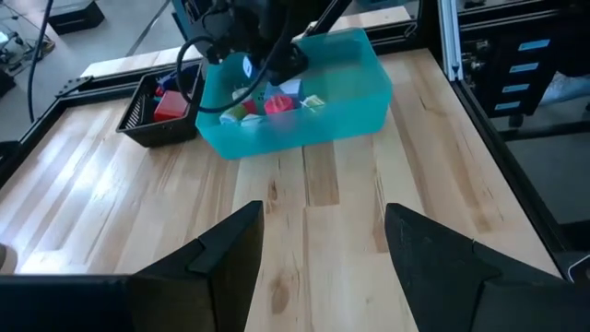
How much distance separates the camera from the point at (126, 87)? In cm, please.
61.5 centimetres
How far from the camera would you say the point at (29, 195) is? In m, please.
0.463 metres
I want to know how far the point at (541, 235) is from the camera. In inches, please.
11.1 inches
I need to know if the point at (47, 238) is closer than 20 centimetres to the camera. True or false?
false
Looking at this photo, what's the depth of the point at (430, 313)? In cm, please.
7.7 centimetres
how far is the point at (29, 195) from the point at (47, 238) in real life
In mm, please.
120 millimetres
